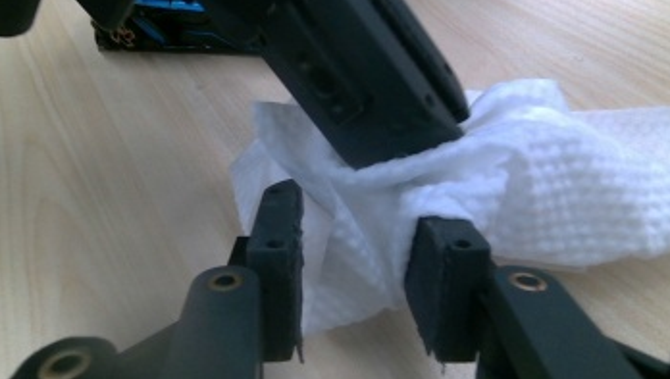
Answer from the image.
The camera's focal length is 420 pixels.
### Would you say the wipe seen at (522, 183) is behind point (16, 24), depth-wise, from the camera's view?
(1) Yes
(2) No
2

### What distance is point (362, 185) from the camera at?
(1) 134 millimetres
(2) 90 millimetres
2

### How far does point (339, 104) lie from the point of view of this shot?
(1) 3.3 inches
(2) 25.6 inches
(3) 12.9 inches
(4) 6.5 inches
1

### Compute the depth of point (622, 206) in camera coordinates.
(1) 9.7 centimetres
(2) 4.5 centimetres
1

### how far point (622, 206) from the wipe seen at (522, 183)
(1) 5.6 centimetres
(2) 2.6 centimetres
2

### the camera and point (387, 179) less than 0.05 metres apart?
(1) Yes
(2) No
2

